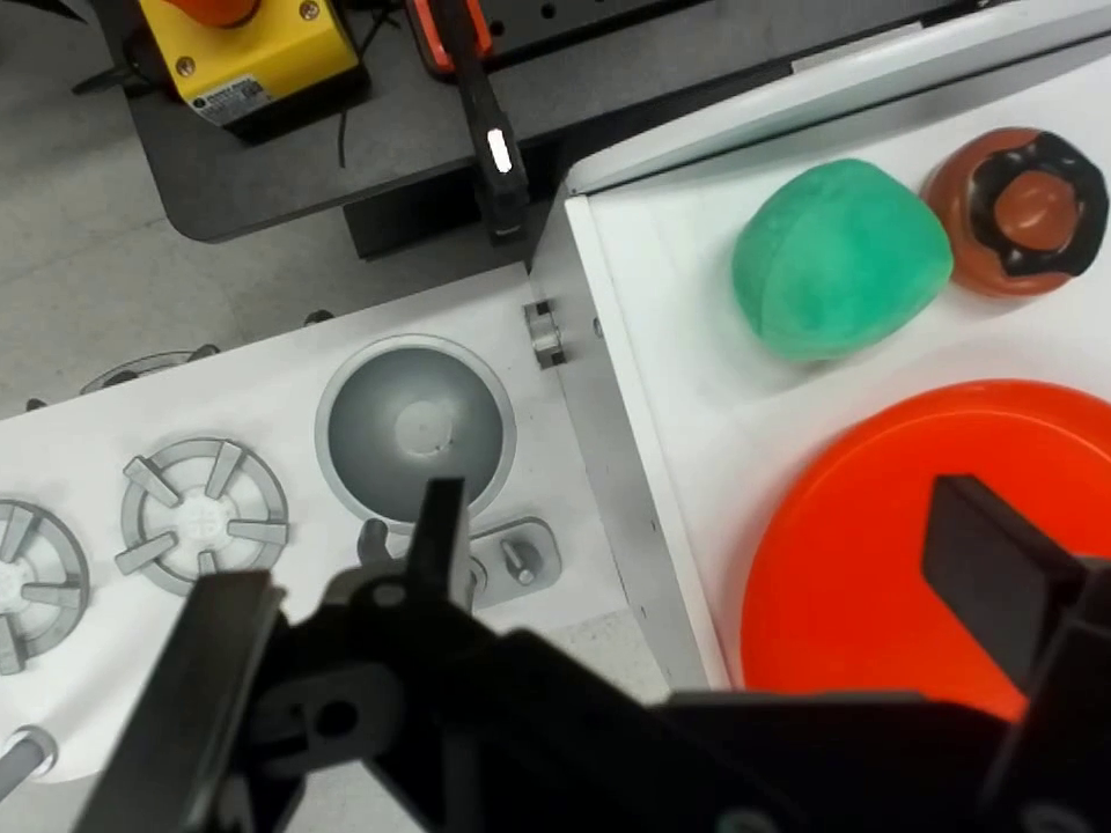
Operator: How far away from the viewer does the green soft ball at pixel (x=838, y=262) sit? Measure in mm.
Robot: 259 millimeters
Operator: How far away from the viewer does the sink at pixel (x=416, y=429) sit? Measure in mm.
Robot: 731 millimeters
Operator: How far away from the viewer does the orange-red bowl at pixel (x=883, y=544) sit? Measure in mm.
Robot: 320 millimeters
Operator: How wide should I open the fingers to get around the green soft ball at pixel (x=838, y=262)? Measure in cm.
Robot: 6.5 centimeters
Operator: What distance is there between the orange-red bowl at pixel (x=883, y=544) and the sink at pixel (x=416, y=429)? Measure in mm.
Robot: 476 millimeters
